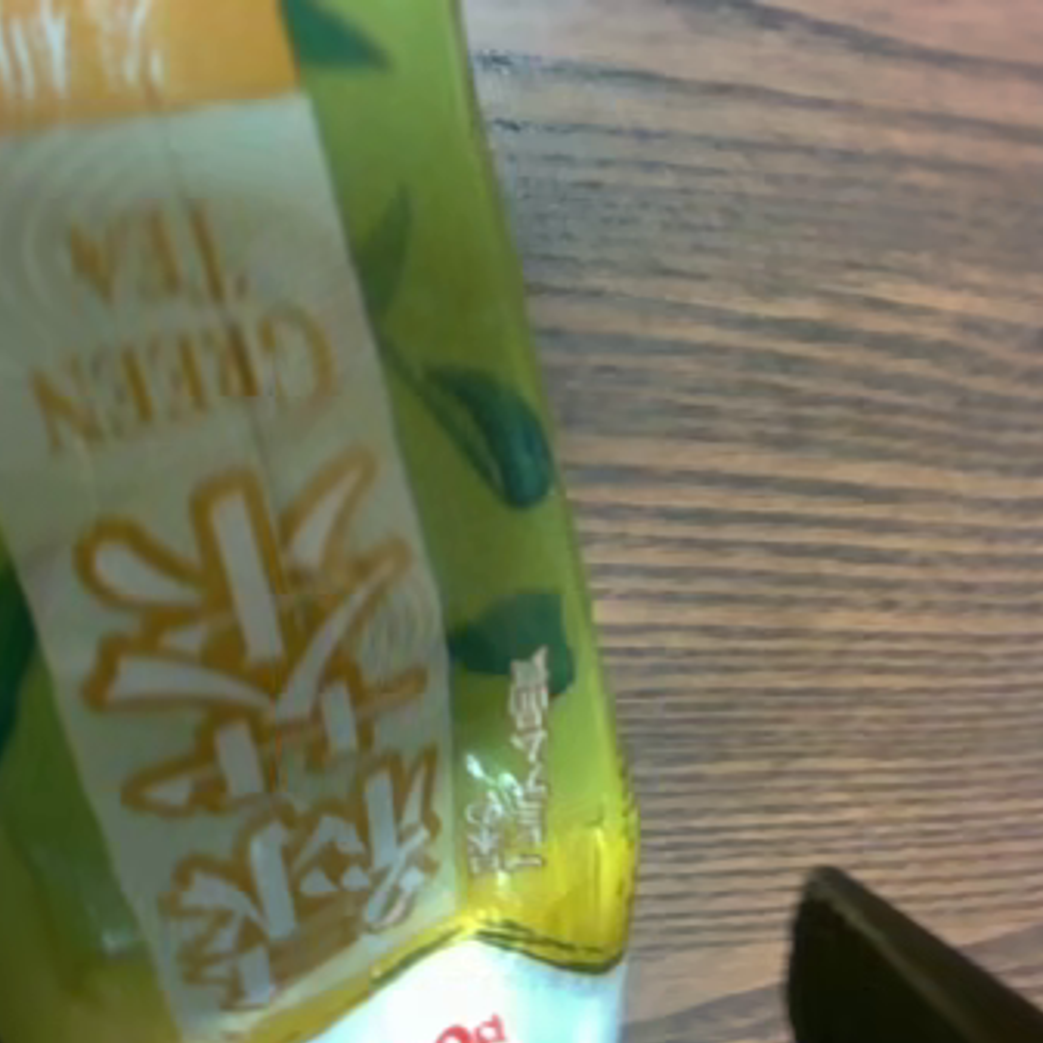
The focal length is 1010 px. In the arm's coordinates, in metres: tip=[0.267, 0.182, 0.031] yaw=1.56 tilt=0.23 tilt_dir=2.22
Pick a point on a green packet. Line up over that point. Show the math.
Green packet: at (190, 830)
Where the gripper would land: (455, 920)
Error right in the image ≈ -0.021 m
Error up in the image ≈ 0.024 m
Image right, in the arm's axes = (cos(yaw), sin(yaw)) = (cos(1.56), sin(1.56)) = (0.011, 1.000)
Image up, in the arm's axes = (-sin(yaw), cos(yaw)) = (-1.000, 0.011)
Move = error right * image right + error up * image up = -0.021 * (0.011, 1.000) + 0.024 * (-1.000, 0.011) = (-0.024, -0.021) m
Goal = tip + move = (0.267, 0.182) + (-0.024, -0.021) = (0.243, 0.161) m
Distance to move = sqrt((-0.024)^2 + (-0.021)^2) = 0.032 m
Lined up already (within 0.02 m)? 0.032 >= 0.02, so no
